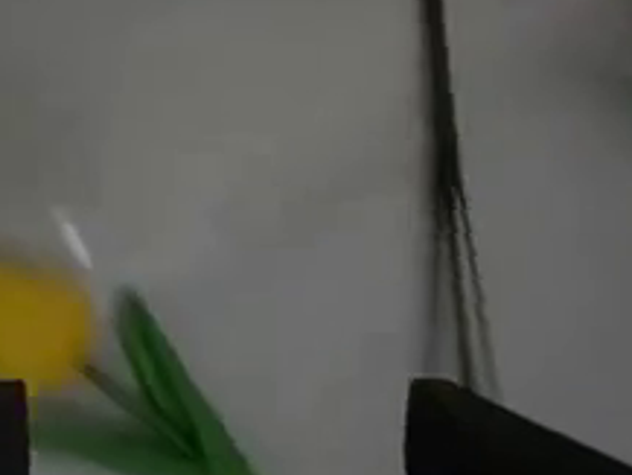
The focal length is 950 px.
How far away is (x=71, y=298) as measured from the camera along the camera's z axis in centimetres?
27.0

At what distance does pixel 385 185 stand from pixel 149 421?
11.1 centimetres

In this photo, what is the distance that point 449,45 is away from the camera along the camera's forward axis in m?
0.326

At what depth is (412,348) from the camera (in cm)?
34.3

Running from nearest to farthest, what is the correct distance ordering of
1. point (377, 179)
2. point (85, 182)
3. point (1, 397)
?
point (1, 397) → point (85, 182) → point (377, 179)

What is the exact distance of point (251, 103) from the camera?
301mm

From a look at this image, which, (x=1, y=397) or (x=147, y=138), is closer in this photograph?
(x=1, y=397)

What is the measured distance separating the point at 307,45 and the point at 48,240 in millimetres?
103

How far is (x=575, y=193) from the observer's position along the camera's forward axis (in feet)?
1.175

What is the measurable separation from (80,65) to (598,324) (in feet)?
0.711

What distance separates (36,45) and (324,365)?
0.145 meters

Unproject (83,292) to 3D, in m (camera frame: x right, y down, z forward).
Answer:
(-0.070, 0.017, 0.276)

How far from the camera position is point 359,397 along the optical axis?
1.113 feet

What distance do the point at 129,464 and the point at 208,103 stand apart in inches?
4.77

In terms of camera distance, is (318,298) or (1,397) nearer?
(1,397)

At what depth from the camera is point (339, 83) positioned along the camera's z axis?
0.312 metres

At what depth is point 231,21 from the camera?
0.294 m

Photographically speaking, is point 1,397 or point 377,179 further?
point 377,179

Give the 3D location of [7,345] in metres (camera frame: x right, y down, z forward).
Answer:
(-0.088, 0.031, 0.258)

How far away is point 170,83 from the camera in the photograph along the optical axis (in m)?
0.289

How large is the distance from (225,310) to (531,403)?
12.9 centimetres

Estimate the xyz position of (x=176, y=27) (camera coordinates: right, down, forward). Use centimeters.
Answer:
(-4.3, -6.4, 28.7)

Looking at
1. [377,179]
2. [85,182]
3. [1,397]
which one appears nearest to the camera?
[1,397]
